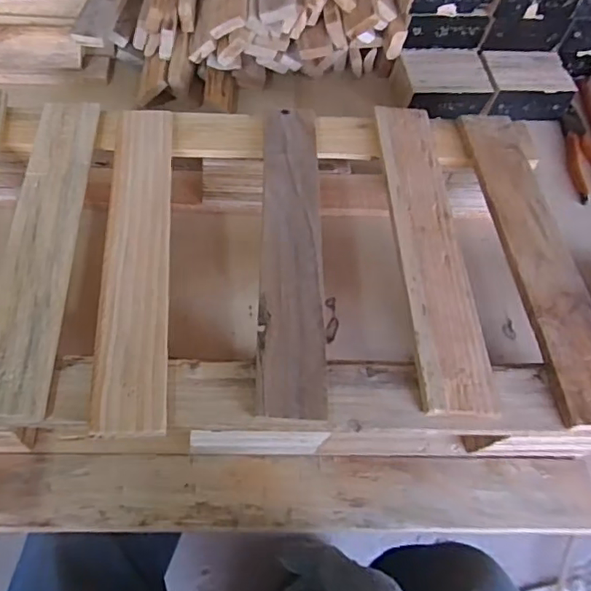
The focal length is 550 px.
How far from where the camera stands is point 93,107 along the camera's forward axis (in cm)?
56.1

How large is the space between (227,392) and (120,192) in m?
0.222

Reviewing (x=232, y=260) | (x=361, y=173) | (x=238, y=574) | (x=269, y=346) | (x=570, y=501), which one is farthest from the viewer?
(x=238, y=574)

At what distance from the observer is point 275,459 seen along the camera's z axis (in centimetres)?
54.7

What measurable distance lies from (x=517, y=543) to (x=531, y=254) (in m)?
0.800

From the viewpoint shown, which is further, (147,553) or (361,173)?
(361,173)

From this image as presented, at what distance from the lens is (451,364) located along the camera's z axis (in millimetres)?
497

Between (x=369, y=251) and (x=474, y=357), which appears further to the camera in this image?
(x=369, y=251)

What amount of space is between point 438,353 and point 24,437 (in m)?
0.373

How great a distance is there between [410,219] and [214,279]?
0.232 metres

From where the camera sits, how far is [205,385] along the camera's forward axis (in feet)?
1.519

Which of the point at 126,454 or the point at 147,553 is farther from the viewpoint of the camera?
the point at 147,553

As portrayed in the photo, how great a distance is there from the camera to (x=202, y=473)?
0.527m

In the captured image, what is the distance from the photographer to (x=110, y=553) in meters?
0.569

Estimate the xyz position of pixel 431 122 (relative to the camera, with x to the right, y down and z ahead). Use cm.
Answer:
(15.6, -20.4, 63.6)

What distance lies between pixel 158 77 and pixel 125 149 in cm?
21.1

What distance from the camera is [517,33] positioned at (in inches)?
30.84

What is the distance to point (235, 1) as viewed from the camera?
0.682m

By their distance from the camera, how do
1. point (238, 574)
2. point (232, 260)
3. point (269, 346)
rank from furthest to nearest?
point (238, 574), point (232, 260), point (269, 346)

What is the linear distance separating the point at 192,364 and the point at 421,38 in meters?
0.589

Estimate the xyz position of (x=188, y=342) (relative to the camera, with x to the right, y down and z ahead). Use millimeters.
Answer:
(-118, 49, 593)

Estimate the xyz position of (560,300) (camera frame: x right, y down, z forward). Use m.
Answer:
(0.239, 0.000, 0.539)

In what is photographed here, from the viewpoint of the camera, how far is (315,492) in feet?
1.774
